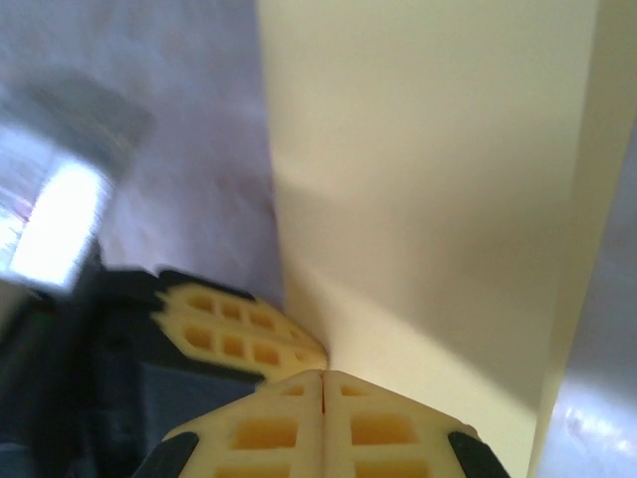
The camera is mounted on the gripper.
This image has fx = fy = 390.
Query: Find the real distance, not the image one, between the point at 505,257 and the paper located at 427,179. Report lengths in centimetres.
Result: Approx. 3.1 centimetres
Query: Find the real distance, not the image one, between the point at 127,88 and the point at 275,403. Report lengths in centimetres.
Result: Approx. 22.0 centimetres
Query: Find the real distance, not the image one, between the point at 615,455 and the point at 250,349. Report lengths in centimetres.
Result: Approx. 10.3 centimetres
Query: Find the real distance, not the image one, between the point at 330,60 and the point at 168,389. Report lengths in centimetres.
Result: Approx. 11.5 centimetres
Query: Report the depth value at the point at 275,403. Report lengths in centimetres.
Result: Approx. 7.4 centimetres
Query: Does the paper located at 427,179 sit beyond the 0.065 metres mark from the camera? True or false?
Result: True
